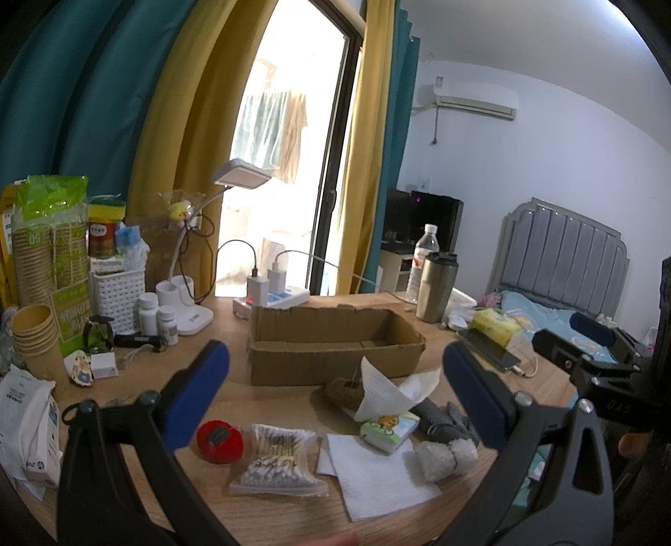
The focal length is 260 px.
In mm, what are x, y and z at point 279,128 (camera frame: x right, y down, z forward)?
(-377, -1005, 1581)

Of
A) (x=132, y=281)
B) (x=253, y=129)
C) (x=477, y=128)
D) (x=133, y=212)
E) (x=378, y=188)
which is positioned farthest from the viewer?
(x=477, y=128)

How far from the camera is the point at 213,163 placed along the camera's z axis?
1.793 feet

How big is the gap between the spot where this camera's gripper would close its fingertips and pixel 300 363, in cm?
21.1

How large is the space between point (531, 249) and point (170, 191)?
8.104 feet

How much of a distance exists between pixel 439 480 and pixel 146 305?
468mm

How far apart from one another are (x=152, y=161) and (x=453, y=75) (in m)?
2.594

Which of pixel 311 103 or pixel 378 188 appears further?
pixel 311 103

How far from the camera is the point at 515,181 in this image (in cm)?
177.4

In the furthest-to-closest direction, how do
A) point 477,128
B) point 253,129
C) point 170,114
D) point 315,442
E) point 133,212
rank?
1. point 477,128
2. point 253,129
3. point 133,212
4. point 170,114
5. point 315,442

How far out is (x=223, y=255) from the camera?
2.172m

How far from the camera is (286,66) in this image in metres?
1.500

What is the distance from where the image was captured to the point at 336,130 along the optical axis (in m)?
1.296

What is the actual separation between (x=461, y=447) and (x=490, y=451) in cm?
7.8

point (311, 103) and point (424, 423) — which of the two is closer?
point (424, 423)

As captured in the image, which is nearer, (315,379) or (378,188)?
(315,379)

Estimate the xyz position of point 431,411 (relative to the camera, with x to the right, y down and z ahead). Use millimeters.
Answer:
(123, 176, 272)

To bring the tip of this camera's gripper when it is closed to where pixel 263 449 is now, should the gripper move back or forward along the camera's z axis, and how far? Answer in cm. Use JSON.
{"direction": "forward", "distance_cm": 6.1}

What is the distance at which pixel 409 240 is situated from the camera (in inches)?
82.58

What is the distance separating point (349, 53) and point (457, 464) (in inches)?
70.82

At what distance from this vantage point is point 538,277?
1.758 m

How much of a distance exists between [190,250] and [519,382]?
0.714 m

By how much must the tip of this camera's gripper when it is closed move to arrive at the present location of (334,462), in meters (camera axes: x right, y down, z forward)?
(0.001, 0.165, 0.086)

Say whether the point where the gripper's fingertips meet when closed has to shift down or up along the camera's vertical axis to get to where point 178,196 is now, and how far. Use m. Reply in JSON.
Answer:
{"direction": "up", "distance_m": 0.194}

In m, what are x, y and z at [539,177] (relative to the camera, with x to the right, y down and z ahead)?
(1.841, -0.839, 1.627)

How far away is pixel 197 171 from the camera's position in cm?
54.8

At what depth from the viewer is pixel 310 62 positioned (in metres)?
1.548
